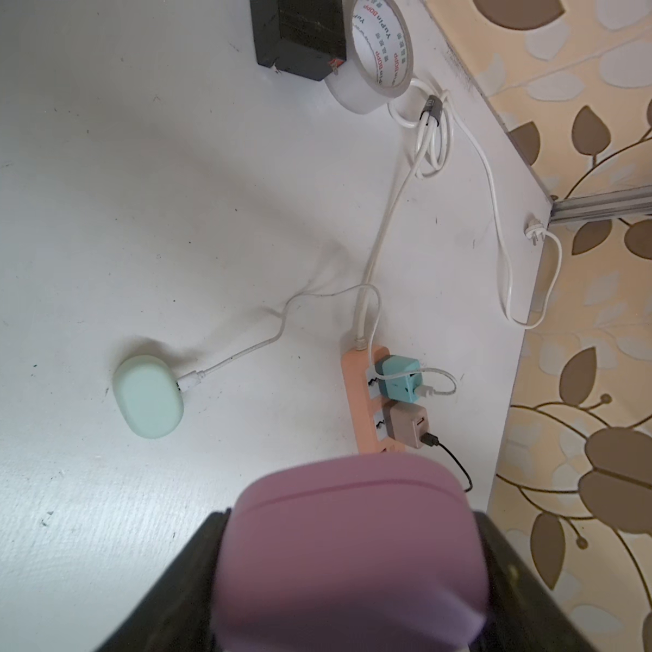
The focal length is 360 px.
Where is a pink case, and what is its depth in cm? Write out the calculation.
Location: (351, 566)
Opposite edges: (219, 552), (482, 552)
Span in pixels = 482 − 219 = 263 px
Real span ≈ 5.4 cm
Depth = focal length × real span ÷ span in pixels = 360 × 5.4 ÷ 263 = 7.4 cm
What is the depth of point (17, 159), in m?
0.23
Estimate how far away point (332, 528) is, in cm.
7.1
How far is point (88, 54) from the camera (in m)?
0.25
